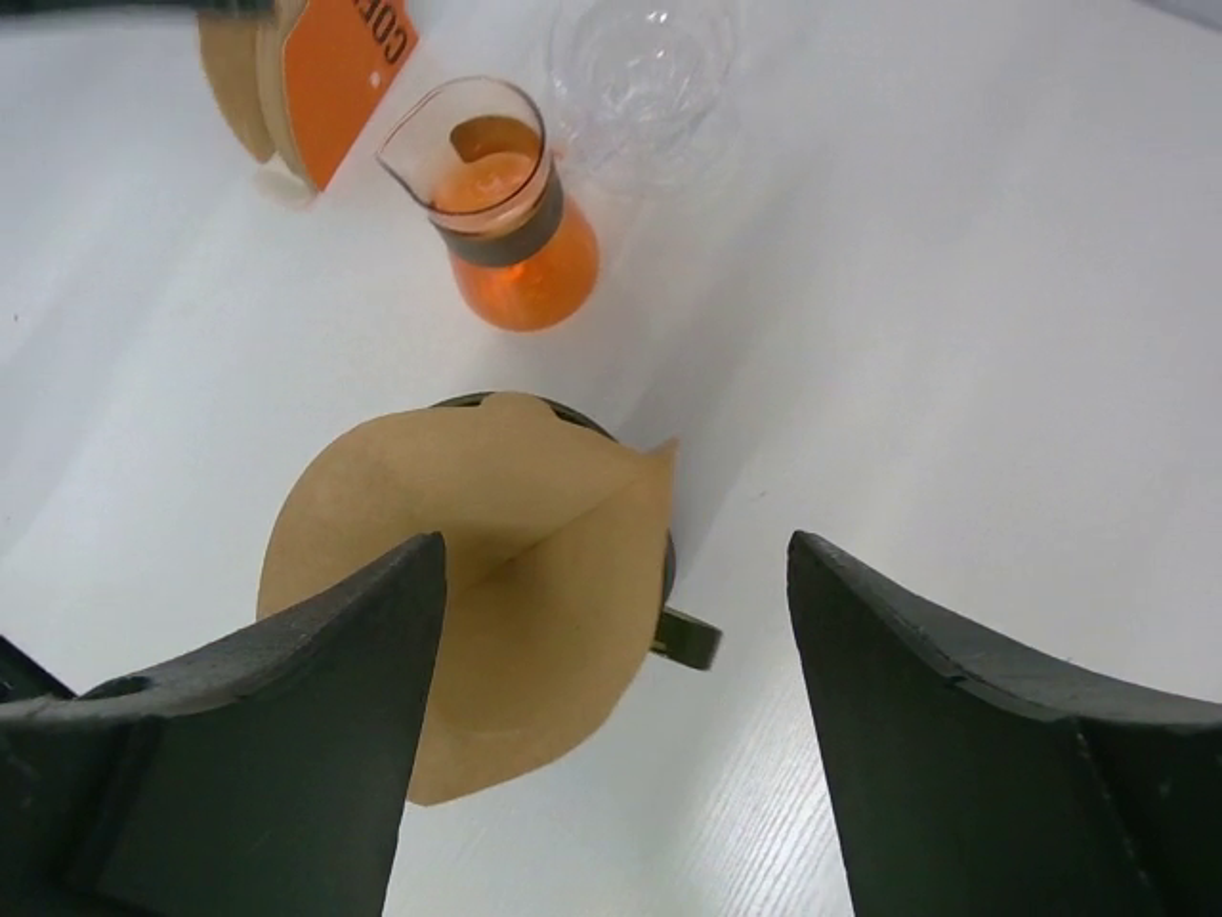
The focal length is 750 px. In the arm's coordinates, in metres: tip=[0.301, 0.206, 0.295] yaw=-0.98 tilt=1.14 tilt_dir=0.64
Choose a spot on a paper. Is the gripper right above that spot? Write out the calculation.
Paper: at (548, 511)
Going straight down, the gripper lands at: (633, 569)
Error right in the picture ≈ -0.022 m
Error up in the picture ≈ 0.016 m
Picture right, in the arm's axes = (cos(yaw), sin(yaw)) = (cos(-0.98), sin(-0.98)) = (0.557, -0.830)
Picture up, in the arm's axes = (-sin(yaw), cos(yaw)) = (0.830, 0.557)
Move = error right * picture right + error up * picture up = -0.022 * (0.557, -0.830) + 0.016 * (0.830, 0.557) = (0.001, 0.027) m
Target = tip + move = (0.301, 0.206) + (0.001, 0.027) = (0.302, 0.233) m
Distance to move = sqrt(0.001^2 + 0.027^2) = 0.027 m
Lined up (within 0.02 m)? 0.027 >= 0.02, so no
